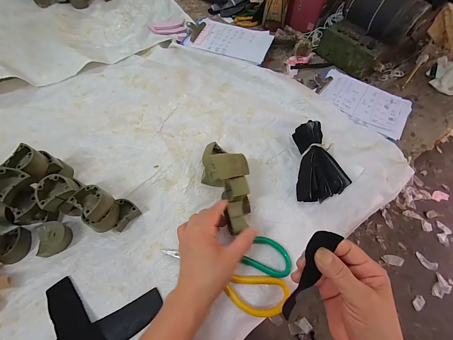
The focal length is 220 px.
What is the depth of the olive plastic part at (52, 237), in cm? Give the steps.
Edges: (37, 234), (73, 234)
Real size ≈ 5.4 cm
Apparent size = 73 − 37 = 36 px
Distance from the camera = focal length × real size / apparent size = 220 × 5.4 / 36 = 33.0 cm
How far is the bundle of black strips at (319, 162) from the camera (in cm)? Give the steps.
Edges: (319, 121), (319, 202)
Real size ≈ 15.0 cm
Apparent size = 202 − 121 = 81 px
Distance from the camera = focal length × real size / apparent size = 220 × 15.0 / 81 = 40.7 cm
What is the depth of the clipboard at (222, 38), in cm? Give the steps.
Edges: (184, 39), (263, 59)
Real size ≈ 22.2 cm
Apparent size = √((263 − 184)² + (59 − 39)²) = 81 px
Distance from the camera = focal length × real size / apparent size = 220 × 22.2 / 81 = 60.3 cm
